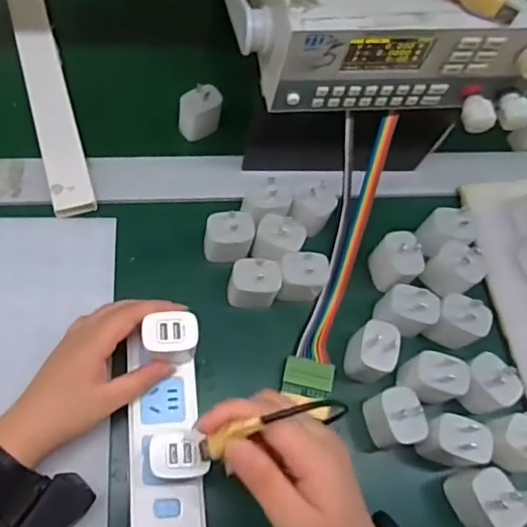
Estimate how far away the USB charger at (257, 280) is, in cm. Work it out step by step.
Opposite edges: (228, 283), (281, 283)
True size ~ 4.7 cm
Size in the image = 281 - 228 = 53 px
Focal length ~ 550 px
Distance = focal length * true size / size in the image = 550 * 4.7 / 53 = 48.8 cm
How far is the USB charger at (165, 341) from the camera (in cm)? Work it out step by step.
Opposite edges: (140, 336), (198, 336)
True size ~ 4.5 cm
Size in the image = 198 - 140 = 58 px
Distance = focal length * true size / size in the image = 550 * 4.5 / 58 = 42.7 cm
